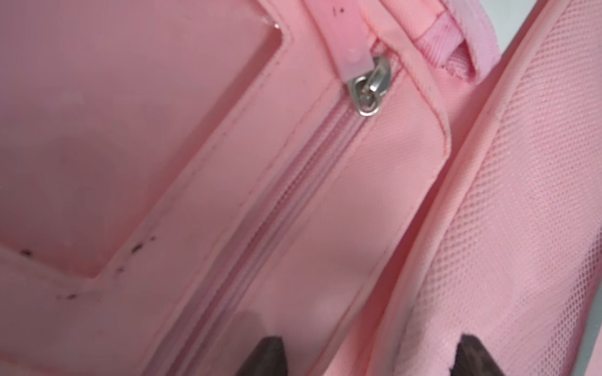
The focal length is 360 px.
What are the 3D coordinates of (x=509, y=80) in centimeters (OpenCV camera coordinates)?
(6.7, -3.3, 10.5)

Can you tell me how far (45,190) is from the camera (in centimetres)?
8.7

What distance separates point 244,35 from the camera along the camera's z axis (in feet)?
0.292

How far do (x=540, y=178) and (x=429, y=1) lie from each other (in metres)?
0.069

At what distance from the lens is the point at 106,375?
0.092 m

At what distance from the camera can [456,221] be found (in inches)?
4.00

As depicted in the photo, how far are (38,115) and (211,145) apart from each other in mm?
32

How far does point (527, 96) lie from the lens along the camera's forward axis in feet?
0.348

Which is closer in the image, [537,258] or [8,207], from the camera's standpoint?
[8,207]

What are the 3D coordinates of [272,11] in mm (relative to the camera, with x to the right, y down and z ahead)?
(-6, -40, 87)

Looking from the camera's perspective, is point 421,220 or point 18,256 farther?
point 421,220

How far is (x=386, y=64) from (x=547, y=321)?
0.349ft

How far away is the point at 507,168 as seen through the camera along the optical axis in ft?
0.348

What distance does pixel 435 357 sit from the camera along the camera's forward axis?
0.104 m

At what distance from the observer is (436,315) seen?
103 mm

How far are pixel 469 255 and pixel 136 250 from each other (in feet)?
0.288

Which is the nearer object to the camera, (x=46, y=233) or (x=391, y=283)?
(x=46, y=233)

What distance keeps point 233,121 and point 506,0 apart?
91mm

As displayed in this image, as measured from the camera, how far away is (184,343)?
0.096 metres

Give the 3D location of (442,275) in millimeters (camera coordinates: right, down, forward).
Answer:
(41, 24, 102)
